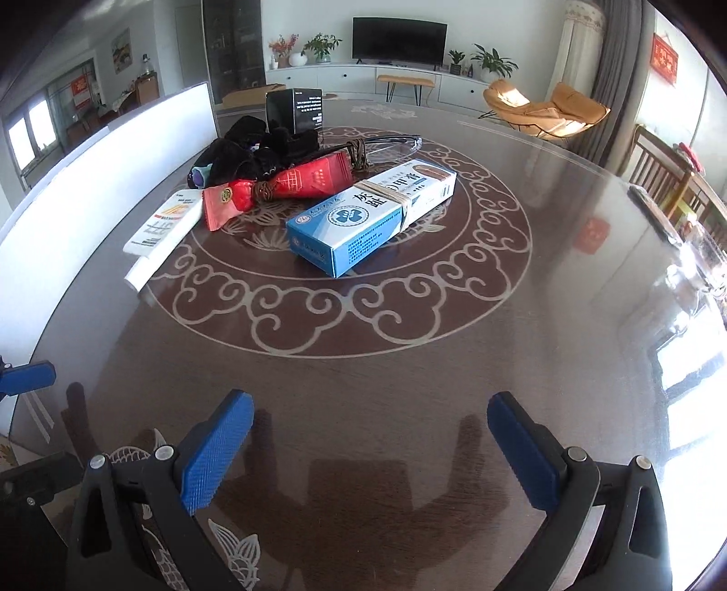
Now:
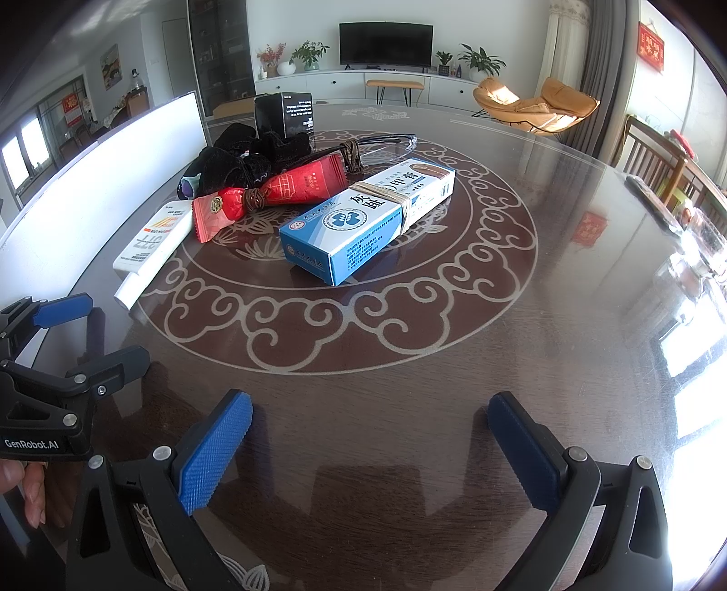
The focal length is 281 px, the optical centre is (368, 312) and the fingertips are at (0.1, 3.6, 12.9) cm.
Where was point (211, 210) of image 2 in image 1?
[221, 200]
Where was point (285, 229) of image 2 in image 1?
[291, 223]
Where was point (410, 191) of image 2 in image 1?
[411, 191]
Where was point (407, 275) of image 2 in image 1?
[404, 270]
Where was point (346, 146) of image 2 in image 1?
[352, 144]
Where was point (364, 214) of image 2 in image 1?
[366, 212]
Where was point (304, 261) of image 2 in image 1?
[308, 253]
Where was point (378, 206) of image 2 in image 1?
[380, 205]
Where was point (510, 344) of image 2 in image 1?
[496, 340]
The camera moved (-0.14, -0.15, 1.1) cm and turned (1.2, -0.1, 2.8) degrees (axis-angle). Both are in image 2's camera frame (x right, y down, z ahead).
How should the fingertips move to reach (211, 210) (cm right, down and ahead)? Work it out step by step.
In image 1: (221, 200)
Lens distortion: too large to triangulate
Depth ≈ 17.3 cm
Right of the camera ≈ -11.5 cm
Down from the camera ≈ -7.5 cm
From the fingertips = (right, down, depth) - fingertips = (-11.5, -7.5, 17.3) - (0.1, 3.6, 12.9) = (-11.6, -11.1, 4.4) cm
If I closed now, would that point be between the fingertips? no
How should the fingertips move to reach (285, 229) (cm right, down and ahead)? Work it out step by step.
In image 1: (291, 223)
Lens distortion: small
Without the rotation = (291, 223) rotated by (-1.2, 0.1, -2.8) degrees = (288, 233)
Disparity in y = 233 - 229 = 4 px, too small to triangulate
Depth ≈ 14.1 cm
Right of the camera ≈ -4.4 cm
Down from the camera ≈ -4.4 cm
From the fingertips = (right, down, depth) - fingertips = (-4.4, -4.4, 14.1) - (0.1, 3.6, 12.9) = (-4.5, -8.0, 1.2) cm
If I closed now, would that point be between the fingertips? no
